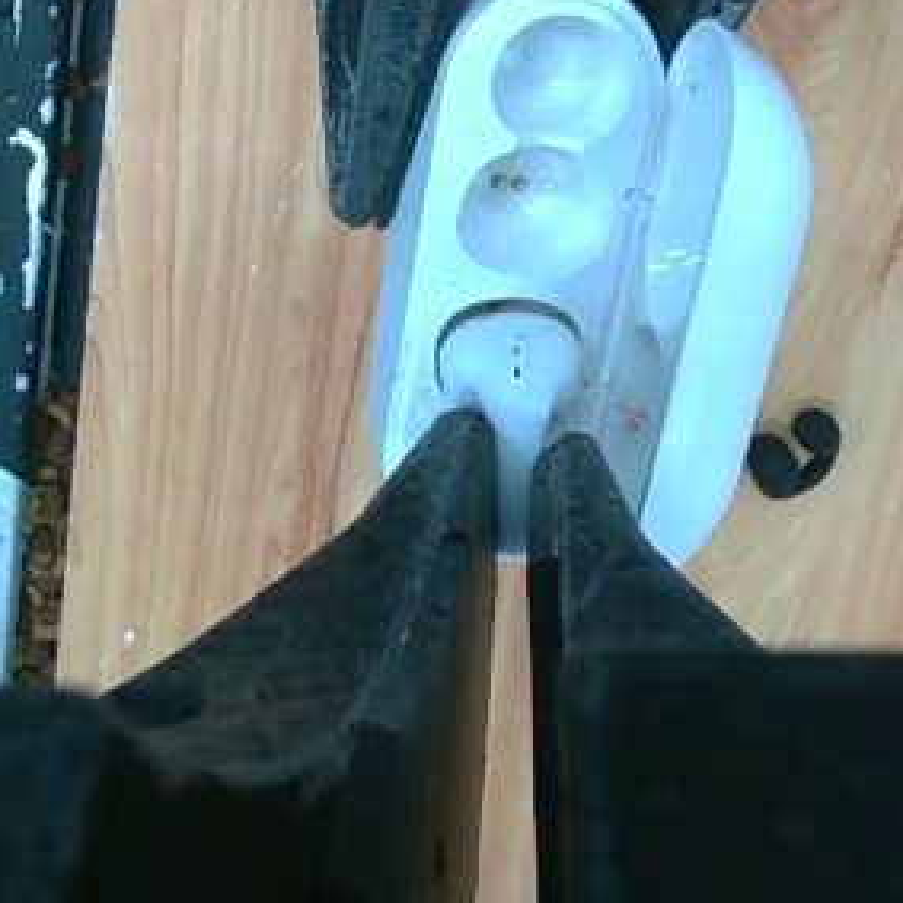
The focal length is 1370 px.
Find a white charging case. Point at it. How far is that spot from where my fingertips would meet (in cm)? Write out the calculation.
Where the fingertips would meet: at (515, 449), depth ≈ 14.9 cm
White charging case: at (607, 180), depth ≈ 14.7 cm
Forward = object depth − fingertip depth = 14.7 − 14.9 = -0.2 cm
Right of the fingertips ≈ 1.0 cm
Down from the fingertips ≈ -2.9 cm
Total distance = √(forward² + right² + down²) = √((-0.2)² + 1.0² + (-2.9)²) = 3.1 cm
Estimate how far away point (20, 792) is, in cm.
3.2
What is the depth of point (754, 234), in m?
0.134
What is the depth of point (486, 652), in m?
0.125
